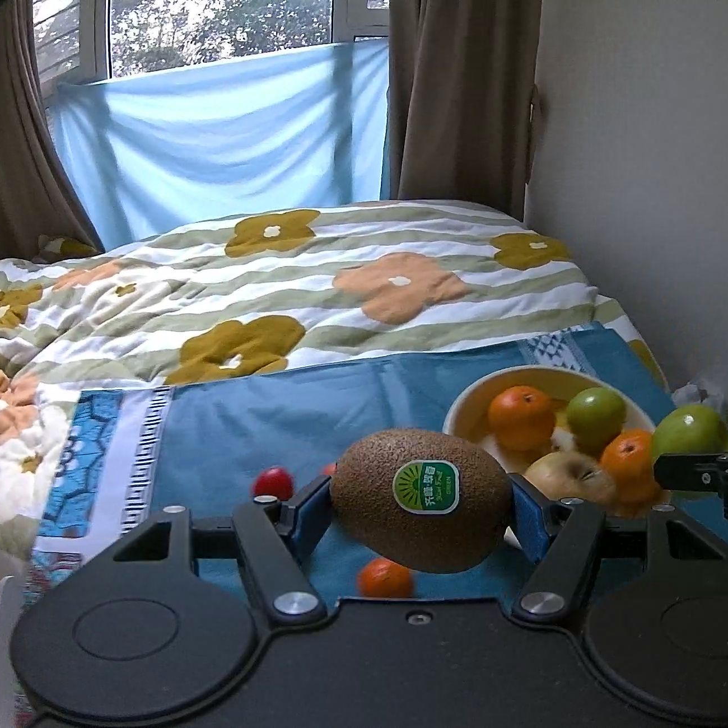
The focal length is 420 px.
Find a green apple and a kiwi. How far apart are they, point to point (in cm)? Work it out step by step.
Green apple: pixel (596, 413), depth: about 33.2 cm
Kiwi: pixel (425, 499), depth: about 12.0 cm
Offset across the image: about 14.8 cm
Depth offset = 33.2 - 12.0 = 21.2 cm
Distance = sqrt(offset across the image^2 + depth offset^2) = sqrt(14.8^2 + 21.2^2) = 25.9 cm
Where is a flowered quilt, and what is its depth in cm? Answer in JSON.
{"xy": [273, 292], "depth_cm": 86.6}
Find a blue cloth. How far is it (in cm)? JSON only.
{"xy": [157, 153], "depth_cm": 112.1}
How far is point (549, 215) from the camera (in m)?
1.319
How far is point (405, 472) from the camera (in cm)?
12.4
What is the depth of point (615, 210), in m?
1.013
